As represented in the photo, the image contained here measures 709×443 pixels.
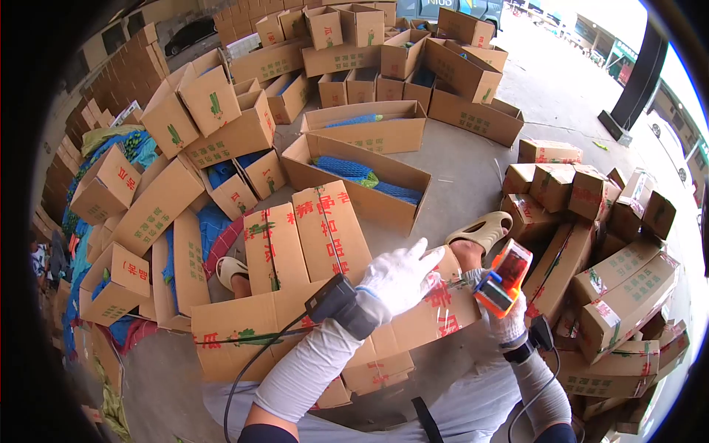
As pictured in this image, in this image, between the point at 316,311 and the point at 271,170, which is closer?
the point at 316,311

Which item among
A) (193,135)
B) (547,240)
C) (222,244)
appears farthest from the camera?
(222,244)

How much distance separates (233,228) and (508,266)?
3.030 feet

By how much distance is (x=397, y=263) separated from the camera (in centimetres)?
34.1

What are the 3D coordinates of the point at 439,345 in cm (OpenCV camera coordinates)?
(20.7, 38.1, 63.1)

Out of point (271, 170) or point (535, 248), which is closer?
point (535, 248)

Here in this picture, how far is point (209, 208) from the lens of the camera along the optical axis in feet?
2.740

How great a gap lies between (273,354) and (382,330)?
0.180 meters

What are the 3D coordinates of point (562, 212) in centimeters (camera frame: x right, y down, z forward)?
(72.8, -5.2, 65.2)

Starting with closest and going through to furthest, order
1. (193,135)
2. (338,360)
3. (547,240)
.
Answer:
(338,360) < (193,135) < (547,240)

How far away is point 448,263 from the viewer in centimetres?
38.6

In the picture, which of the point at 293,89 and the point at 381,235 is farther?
the point at 293,89

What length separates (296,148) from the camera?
80.2cm

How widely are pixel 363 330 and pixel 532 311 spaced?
58.2cm

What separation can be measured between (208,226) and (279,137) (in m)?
0.595

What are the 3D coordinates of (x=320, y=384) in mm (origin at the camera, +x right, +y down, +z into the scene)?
(-71, 210, 240)

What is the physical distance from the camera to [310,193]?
23.70 inches

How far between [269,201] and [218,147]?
32.2 centimetres

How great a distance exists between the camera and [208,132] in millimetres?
523

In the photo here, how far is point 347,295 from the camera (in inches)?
10.50

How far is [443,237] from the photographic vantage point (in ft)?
2.735

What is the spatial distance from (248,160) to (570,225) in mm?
1300

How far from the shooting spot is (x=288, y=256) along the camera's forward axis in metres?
0.513
